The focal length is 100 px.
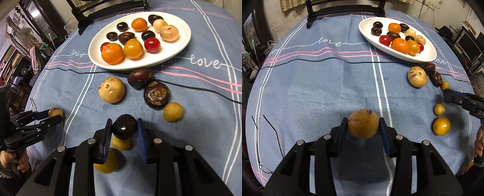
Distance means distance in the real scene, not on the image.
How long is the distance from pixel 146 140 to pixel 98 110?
0.13m

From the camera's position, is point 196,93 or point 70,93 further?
point 70,93

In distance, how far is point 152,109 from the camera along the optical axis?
154 millimetres

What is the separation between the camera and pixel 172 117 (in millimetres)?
121

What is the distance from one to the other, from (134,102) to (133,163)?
0.314ft

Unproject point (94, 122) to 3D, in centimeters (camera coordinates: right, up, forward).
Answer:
(-5.0, -4.6, 18.3)

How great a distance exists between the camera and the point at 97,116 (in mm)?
186

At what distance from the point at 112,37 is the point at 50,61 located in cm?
36.0

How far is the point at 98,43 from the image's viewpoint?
264 mm

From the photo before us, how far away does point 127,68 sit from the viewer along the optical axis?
0.16m

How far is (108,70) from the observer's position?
0.730 ft

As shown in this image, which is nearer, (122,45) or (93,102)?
(93,102)

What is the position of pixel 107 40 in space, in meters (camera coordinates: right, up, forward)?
(-0.043, 0.173, 0.274)

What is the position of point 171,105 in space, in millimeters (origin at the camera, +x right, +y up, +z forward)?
(67, -11, 125)

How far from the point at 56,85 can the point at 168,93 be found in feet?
1.03

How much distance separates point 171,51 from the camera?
17.0cm

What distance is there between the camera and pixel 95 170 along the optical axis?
0.14 metres

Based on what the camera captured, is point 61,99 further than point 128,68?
Yes

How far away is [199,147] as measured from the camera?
98mm

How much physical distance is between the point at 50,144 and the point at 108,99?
19.7cm

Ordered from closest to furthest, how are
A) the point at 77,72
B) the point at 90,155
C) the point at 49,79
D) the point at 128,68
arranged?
the point at 90,155, the point at 128,68, the point at 77,72, the point at 49,79

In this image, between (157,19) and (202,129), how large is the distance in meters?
0.27

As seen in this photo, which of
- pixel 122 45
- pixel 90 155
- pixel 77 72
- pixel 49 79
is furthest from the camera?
pixel 49 79
